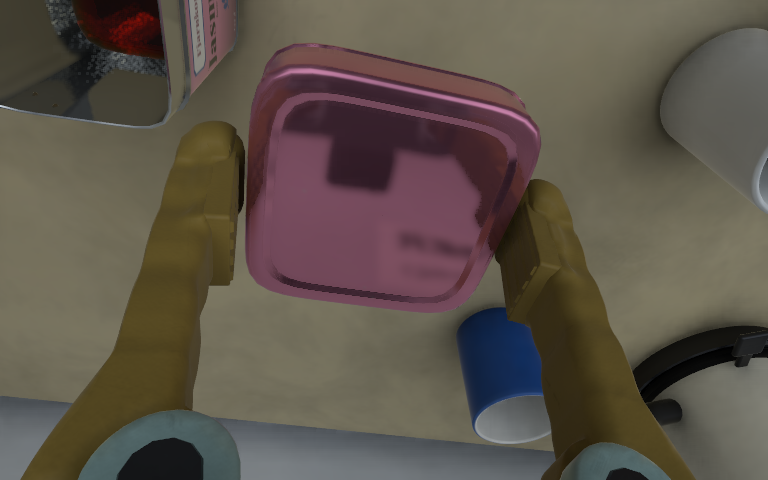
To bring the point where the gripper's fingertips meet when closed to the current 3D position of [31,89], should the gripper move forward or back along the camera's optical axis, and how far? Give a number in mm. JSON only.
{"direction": "forward", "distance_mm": 44}

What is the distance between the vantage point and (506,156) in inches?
4.54

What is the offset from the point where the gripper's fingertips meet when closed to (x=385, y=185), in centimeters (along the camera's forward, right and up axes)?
(-1.6, 0.2, 0.1)

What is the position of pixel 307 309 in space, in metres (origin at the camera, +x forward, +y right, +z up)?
(0.404, -0.071, -0.065)

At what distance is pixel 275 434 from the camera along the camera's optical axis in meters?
0.547

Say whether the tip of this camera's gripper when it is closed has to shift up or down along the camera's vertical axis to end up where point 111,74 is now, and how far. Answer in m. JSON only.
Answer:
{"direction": "up", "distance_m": 0.065}

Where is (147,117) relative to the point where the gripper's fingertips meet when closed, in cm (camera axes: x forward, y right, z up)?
(4.4, -9.6, 3.7)

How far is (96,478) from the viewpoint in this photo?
5.0 centimetres

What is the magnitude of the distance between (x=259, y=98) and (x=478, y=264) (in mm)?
80

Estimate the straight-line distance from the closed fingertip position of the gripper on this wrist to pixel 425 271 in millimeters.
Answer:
29

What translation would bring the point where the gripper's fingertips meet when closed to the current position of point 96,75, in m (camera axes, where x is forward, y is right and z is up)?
(0.068, -0.134, 0.063)

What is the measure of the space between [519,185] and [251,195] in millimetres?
74

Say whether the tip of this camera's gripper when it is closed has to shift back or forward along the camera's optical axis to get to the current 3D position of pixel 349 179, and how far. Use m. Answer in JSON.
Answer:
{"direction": "back", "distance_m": 0.018}

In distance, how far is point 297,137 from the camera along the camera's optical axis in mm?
109

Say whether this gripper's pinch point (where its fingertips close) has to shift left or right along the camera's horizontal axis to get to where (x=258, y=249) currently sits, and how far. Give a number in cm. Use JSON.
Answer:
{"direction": "left", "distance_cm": 3.6}

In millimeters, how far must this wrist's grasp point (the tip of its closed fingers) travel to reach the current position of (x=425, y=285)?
34

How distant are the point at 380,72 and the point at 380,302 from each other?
7.4 cm

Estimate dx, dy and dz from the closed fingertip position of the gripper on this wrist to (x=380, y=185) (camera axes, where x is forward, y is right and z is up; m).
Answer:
(-0.016, 0.000, 0.001)

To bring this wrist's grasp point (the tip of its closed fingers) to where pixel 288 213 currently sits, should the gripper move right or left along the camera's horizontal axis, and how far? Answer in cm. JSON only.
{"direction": "left", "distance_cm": 2.6}

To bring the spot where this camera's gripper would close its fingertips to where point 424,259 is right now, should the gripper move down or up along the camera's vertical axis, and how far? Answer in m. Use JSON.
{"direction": "down", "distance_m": 0.020}
